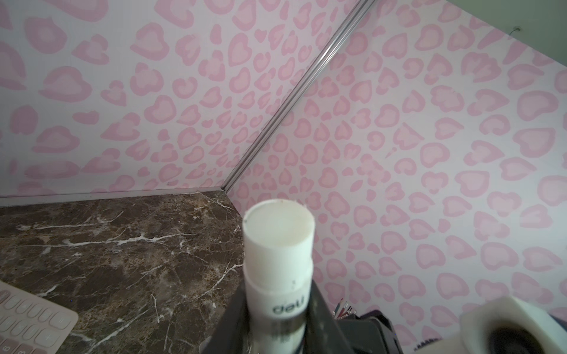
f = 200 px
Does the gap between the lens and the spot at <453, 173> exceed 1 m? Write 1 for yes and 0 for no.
0
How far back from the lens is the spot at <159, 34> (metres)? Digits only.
0.371
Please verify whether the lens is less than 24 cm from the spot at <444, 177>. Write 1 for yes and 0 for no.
0
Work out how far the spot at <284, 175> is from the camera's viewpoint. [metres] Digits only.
0.799
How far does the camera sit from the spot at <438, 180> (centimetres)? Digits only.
58.2
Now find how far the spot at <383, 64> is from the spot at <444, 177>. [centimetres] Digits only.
37.6
